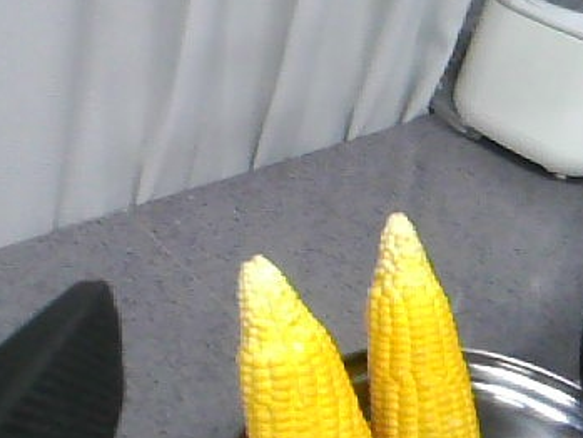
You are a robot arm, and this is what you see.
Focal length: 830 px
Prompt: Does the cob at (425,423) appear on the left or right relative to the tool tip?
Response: Right

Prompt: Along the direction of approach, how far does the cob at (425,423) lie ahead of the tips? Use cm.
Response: 18.0 cm

